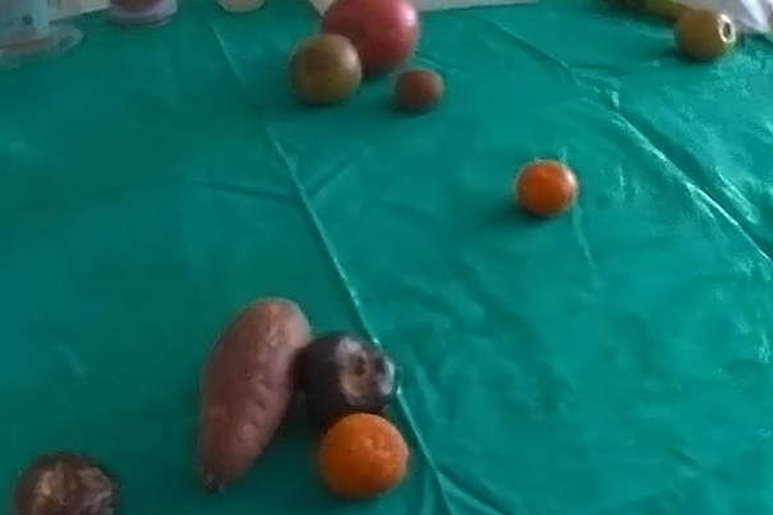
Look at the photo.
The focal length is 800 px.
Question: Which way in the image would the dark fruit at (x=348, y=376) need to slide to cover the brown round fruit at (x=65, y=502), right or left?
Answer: Left

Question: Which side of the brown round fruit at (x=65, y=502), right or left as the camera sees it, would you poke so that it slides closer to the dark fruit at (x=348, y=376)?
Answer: Left

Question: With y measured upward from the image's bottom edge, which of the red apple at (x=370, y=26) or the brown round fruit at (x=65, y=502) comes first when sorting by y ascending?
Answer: The brown round fruit

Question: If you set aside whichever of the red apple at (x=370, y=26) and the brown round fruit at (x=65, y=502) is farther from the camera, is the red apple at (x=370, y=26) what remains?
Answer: No

